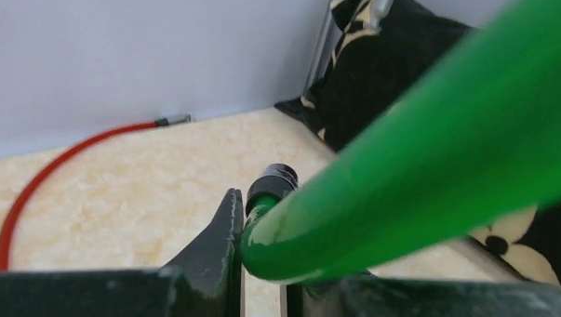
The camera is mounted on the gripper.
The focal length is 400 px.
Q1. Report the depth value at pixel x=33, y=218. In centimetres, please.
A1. 45 cm

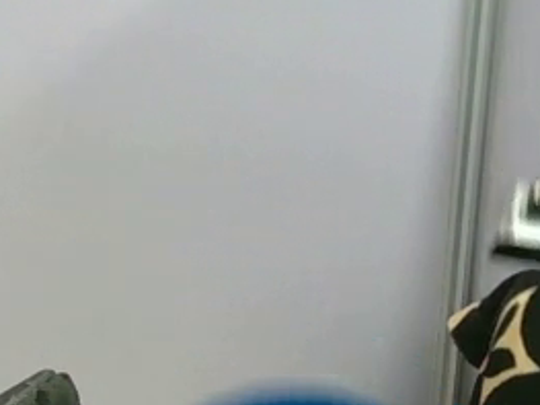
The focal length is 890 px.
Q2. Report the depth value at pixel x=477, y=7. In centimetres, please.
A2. 98 cm

